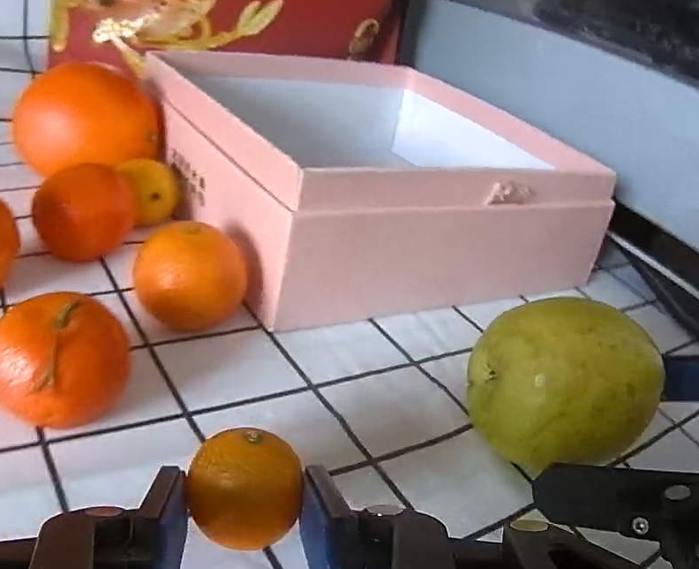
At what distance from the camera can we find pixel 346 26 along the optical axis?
0.432 metres

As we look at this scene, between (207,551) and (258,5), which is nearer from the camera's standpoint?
(207,551)

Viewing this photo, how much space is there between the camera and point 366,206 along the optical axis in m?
0.246

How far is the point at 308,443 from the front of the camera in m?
0.204

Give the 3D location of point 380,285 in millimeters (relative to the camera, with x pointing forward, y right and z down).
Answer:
(271, 13, 0)

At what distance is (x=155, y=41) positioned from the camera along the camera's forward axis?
1.280 ft

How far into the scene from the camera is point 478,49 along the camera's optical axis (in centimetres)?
45.8

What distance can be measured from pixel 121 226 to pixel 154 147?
2.75 inches

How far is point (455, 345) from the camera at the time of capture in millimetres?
274

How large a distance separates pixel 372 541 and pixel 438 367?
0.515 feet

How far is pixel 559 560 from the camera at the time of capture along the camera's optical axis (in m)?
0.087

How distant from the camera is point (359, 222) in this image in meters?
0.247

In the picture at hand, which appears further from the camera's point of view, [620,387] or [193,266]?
[193,266]

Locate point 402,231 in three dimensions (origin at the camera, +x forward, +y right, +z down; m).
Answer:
(0.261, 0.021, -0.021)

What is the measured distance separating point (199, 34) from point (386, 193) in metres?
0.220

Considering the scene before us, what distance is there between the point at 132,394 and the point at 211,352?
37 mm

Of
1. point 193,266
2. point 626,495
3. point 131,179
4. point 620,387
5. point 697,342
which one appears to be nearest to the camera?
point 626,495

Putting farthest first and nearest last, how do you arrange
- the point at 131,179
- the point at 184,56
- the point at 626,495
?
1. the point at 184,56
2. the point at 131,179
3. the point at 626,495

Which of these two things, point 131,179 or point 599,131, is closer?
point 131,179

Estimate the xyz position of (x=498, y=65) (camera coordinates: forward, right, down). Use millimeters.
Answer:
(444, 109, -154)

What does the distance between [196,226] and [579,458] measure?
0.513ft

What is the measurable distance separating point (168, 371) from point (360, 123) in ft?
0.946

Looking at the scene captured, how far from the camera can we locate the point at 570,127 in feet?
1.312
